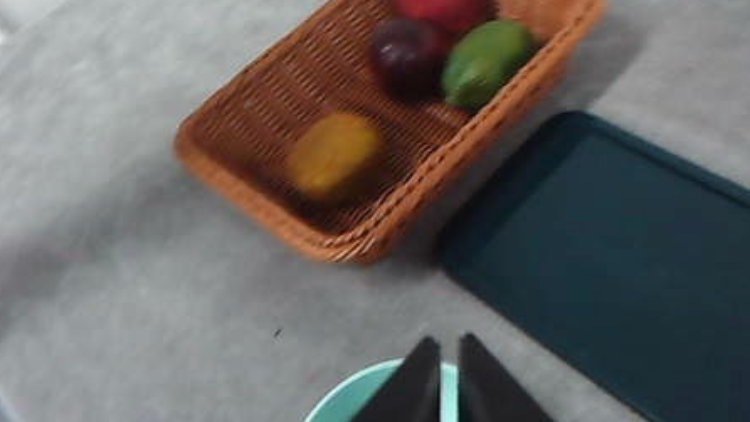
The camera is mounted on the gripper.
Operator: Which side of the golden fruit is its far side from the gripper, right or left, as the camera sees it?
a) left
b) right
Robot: a
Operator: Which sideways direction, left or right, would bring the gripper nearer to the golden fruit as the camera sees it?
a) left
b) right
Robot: a
